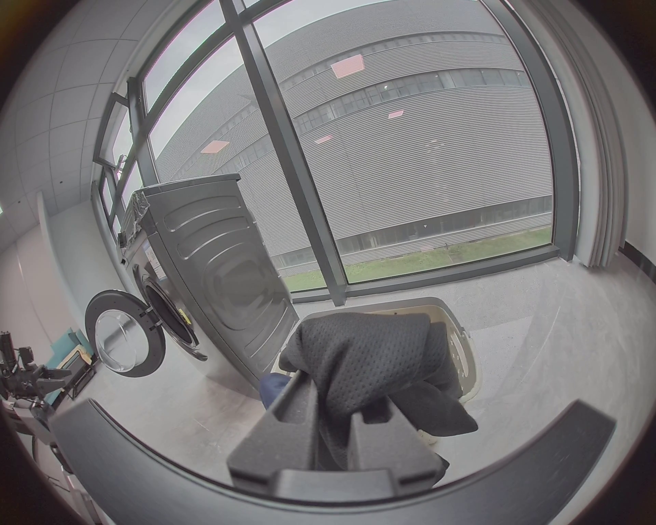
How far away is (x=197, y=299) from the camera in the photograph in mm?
410

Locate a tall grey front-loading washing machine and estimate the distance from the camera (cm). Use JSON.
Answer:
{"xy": [218, 259], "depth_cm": 49.5}

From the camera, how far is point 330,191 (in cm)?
94.3

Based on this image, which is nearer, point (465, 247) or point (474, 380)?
point (474, 380)

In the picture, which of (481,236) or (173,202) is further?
(481,236)

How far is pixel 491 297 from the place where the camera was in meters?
0.669

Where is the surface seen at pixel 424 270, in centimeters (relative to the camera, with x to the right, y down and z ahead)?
(58.9, 4.8, 100.3)

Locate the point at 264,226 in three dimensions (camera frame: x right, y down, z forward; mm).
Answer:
(-424, -239, 1130)

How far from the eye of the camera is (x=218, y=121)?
0.815 meters

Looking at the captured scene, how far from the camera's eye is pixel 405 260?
3.331ft

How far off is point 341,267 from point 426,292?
52.2 cm

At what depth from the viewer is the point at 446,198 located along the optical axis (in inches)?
31.29

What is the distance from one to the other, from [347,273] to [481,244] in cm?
85.4

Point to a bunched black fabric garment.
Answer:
(369, 355)

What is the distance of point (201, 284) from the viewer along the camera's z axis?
1.408 feet

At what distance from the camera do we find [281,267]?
4.128ft

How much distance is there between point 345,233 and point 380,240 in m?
0.206

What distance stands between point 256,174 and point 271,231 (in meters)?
0.377
